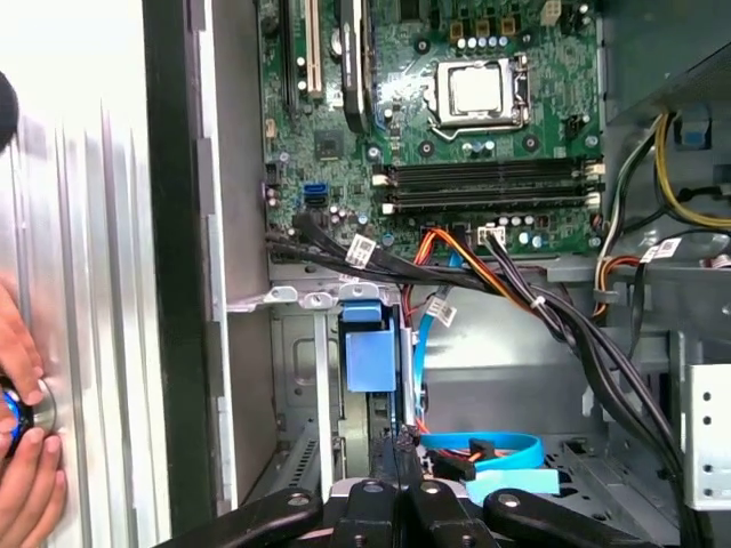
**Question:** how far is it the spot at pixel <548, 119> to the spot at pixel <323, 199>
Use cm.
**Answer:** Just about 17.2 centimetres.

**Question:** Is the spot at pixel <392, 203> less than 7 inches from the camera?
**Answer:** Nope

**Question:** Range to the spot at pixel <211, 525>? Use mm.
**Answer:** The camera is 96 millimetres from the spot at pixel <211, 525>.

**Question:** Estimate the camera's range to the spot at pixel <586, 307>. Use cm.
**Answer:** The camera is 33.8 centimetres from the spot at pixel <586, 307>.

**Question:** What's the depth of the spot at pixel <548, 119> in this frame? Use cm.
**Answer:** Maybe 32.4 centimetres.

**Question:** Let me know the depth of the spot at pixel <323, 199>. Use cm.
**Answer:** It's roughly 32.8 centimetres from the lens.

